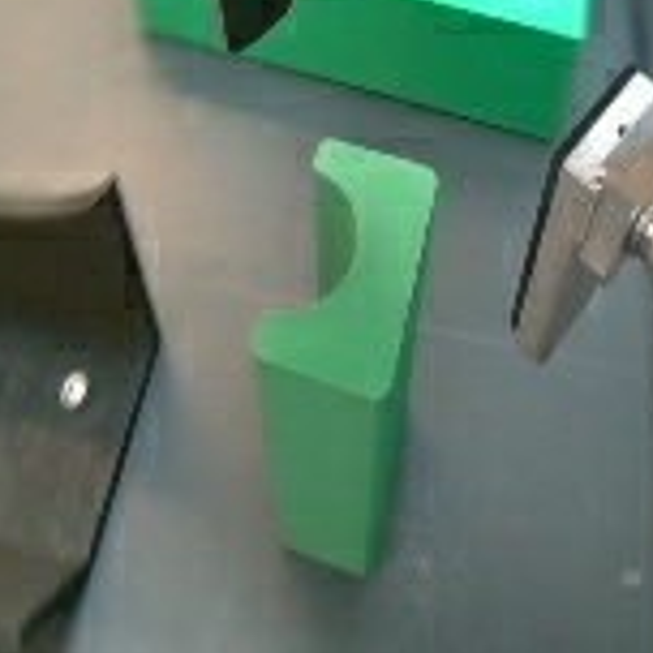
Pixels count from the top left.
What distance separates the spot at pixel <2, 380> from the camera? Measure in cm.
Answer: I'd estimate 26.9 centimeters.
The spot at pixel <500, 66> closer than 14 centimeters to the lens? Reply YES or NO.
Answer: NO.
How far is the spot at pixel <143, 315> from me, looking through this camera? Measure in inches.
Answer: Roughly 10.5 inches from the viewpoint.
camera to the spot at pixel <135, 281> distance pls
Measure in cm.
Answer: Roughly 25.4 centimeters from the viewpoint.
